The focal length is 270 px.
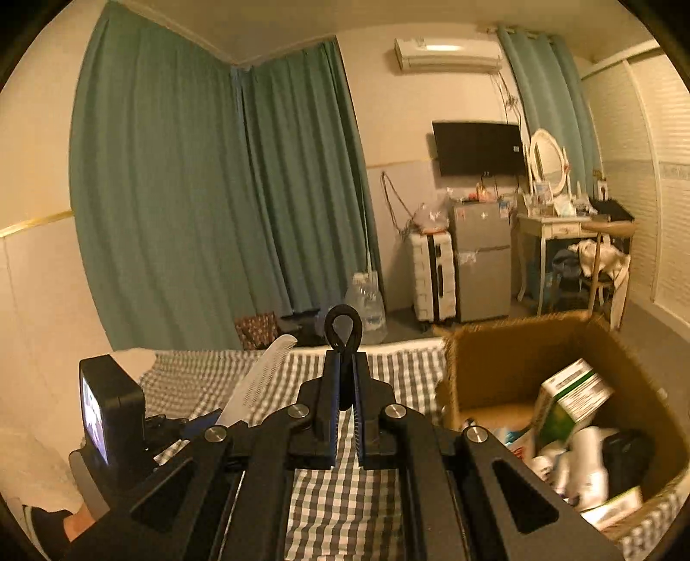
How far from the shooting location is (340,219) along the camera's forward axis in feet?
6.52

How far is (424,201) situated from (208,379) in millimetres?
1780

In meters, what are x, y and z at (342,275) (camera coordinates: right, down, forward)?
(-0.020, -0.112, 2.140)

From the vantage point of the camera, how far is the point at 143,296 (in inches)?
34.83

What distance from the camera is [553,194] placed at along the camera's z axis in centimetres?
147.7

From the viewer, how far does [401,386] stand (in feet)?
1.37

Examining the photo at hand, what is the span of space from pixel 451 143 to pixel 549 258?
1.03 metres

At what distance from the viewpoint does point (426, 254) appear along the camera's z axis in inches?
60.64

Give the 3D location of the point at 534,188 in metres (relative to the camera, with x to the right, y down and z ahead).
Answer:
(1.395, -0.740, 1.487)

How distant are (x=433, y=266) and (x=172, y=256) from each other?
4.765 feet

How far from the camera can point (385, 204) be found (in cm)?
187.6

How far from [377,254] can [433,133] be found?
1031 mm

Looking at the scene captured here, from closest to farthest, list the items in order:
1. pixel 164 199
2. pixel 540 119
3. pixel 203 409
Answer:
pixel 203 409 < pixel 164 199 < pixel 540 119

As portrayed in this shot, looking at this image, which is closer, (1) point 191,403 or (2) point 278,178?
(1) point 191,403

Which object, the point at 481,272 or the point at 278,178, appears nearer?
the point at 481,272

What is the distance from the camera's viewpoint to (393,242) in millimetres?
1953

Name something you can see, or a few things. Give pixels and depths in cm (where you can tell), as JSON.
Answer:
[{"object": "cardboard box", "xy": [475, 367], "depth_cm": 28.3}, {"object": "water jug", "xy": [367, 302]}, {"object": "small fridge", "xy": [479, 263], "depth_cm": 151.4}, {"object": "checked cloth", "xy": [346, 496], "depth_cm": 25.7}, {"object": "black hair tie", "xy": [343, 329]}]

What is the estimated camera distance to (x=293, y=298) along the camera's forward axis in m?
2.25
